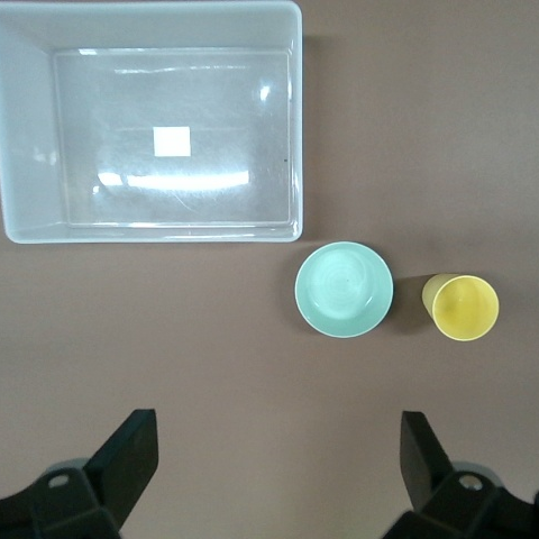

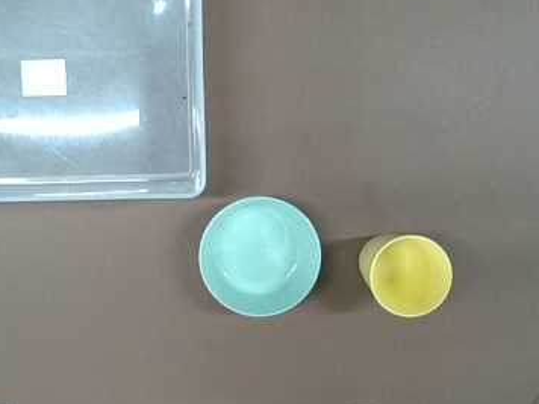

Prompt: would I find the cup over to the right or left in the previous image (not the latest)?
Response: right

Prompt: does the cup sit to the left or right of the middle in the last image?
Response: right

